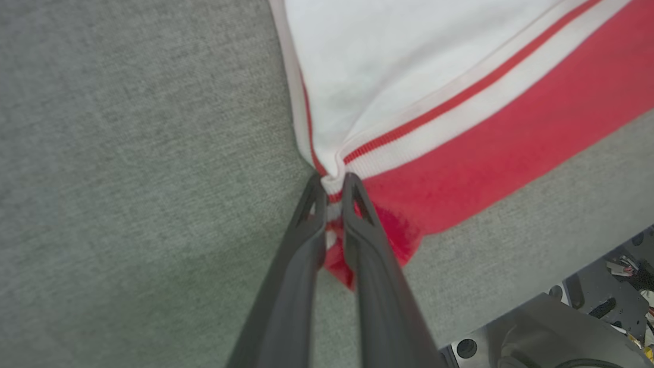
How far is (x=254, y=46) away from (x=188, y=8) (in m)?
0.022

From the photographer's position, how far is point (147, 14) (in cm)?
8.0

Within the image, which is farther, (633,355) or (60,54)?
(633,355)

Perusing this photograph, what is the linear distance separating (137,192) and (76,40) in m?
0.048

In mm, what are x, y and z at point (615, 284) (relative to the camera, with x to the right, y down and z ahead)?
(456, 160, 453)

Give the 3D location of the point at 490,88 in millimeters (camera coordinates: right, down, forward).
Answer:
(61, -36, 106)

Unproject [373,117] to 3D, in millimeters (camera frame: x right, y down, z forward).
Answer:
(17, -24, 101)

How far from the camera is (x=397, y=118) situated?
103mm

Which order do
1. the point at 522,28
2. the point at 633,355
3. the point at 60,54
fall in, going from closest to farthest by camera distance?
the point at 60,54
the point at 522,28
the point at 633,355

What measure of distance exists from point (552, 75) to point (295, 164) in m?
0.106

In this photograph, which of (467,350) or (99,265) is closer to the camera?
(99,265)

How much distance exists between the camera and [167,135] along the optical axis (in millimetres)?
89

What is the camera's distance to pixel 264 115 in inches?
3.64

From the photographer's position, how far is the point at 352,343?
12.5 cm

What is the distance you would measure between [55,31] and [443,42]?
121 mm

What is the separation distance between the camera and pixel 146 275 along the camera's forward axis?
0.324ft

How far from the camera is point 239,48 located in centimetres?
8.6

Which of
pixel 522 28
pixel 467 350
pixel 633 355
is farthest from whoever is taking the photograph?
pixel 467 350

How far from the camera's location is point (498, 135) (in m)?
0.112

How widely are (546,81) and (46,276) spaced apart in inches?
7.58

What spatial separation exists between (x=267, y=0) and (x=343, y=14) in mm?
24

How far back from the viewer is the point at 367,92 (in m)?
0.097

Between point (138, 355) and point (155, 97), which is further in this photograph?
point (138, 355)
